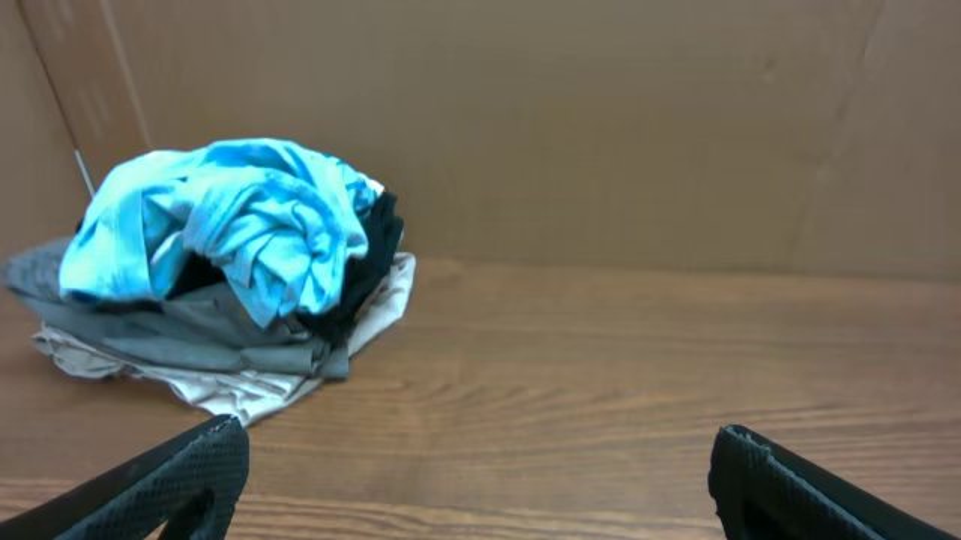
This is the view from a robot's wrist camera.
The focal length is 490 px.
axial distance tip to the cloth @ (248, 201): 26.1 centimeters
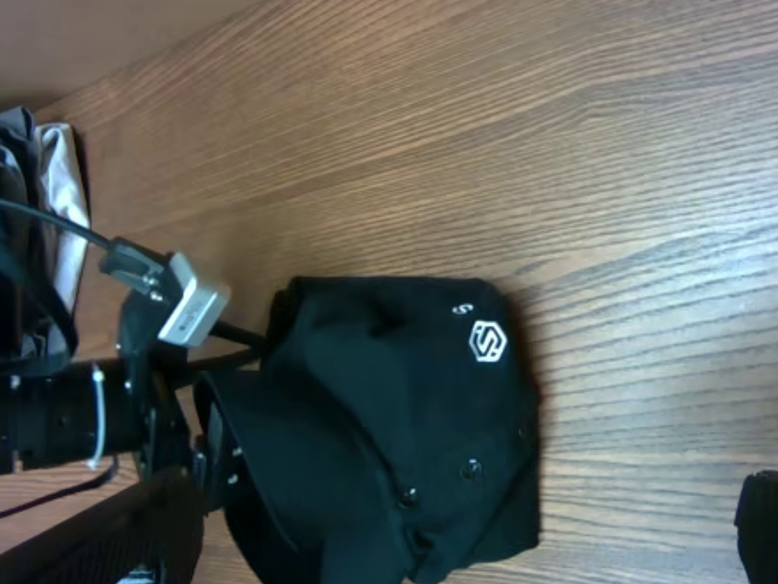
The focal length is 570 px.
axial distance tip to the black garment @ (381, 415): 19.4 centimeters
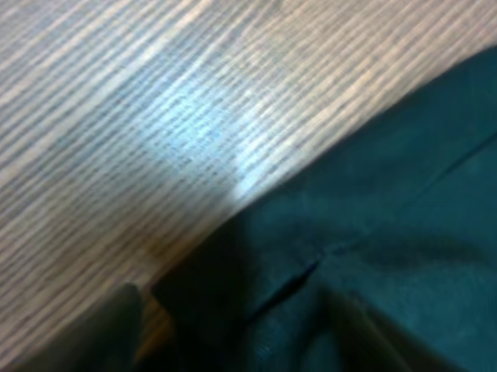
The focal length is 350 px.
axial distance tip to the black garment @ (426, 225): 4.6 centimeters
